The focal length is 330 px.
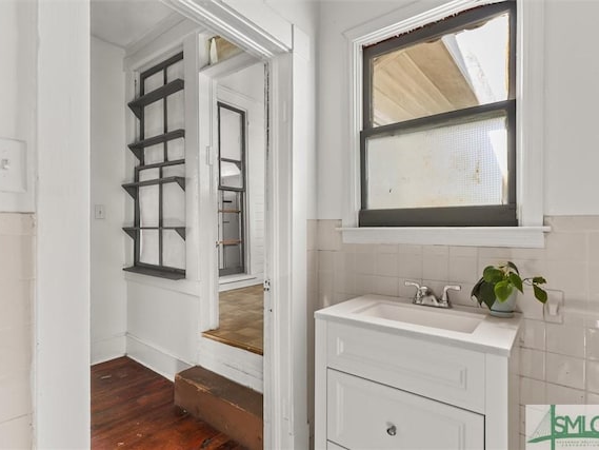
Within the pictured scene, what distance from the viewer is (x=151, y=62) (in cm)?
279

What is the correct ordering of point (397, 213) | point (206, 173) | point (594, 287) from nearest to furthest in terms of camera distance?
point (594, 287)
point (397, 213)
point (206, 173)

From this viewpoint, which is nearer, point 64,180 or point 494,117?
point 64,180

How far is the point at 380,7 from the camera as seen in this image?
161 centimetres

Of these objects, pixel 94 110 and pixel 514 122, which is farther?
pixel 94 110

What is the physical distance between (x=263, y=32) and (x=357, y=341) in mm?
1347

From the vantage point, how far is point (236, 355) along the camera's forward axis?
2.03 meters

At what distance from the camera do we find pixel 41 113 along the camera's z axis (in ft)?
2.55

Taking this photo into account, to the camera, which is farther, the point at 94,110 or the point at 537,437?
the point at 94,110

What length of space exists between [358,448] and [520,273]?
90cm

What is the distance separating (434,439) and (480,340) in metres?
0.37

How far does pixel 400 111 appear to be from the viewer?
1664mm

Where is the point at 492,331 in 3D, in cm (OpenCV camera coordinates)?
(64, 35, 110)

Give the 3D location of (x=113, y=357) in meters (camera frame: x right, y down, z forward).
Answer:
(-1.57, 1.12, 2.79)

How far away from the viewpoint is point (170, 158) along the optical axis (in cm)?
270

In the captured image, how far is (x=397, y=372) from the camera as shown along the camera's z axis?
1.16 m

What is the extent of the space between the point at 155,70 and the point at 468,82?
96.7 inches

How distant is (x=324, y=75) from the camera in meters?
1.79

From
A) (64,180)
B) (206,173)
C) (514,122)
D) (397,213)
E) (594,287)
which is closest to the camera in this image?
(64,180)

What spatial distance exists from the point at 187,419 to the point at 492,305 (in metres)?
1.79

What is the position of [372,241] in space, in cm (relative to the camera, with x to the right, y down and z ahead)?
(36, 8, 166)

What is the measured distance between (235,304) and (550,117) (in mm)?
2546

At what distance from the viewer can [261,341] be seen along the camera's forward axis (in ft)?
6.66
